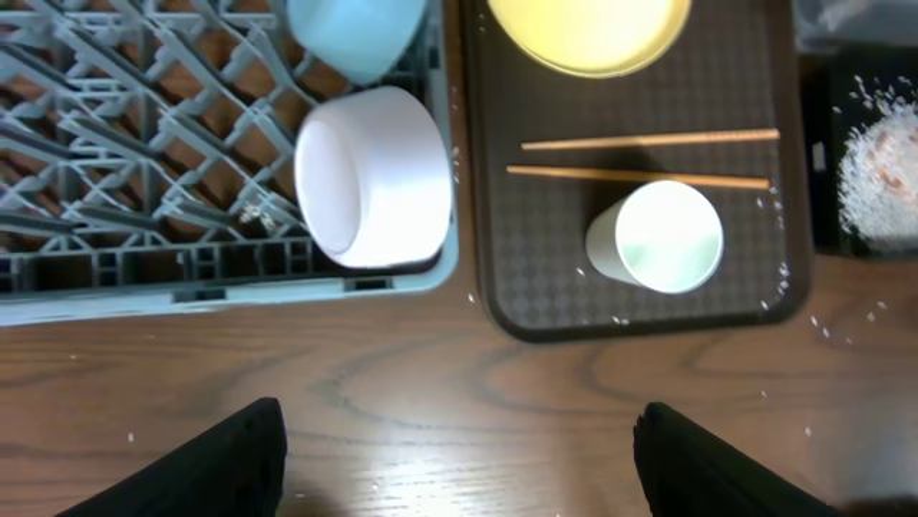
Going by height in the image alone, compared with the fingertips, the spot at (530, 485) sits lower.
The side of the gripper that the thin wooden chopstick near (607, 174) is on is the right.
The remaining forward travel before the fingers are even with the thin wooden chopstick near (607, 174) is 12.5 inches.
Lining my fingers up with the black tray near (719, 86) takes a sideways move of 9.1 inches to the right.
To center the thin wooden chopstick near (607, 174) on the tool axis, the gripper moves 4.9 inches to the right and 1.5 inches down.
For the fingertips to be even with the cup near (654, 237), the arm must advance 8.6 inches.
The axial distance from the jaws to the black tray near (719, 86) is 14.7 inches.
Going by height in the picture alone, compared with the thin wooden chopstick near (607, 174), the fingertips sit lower.
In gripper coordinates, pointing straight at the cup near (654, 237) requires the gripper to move down.
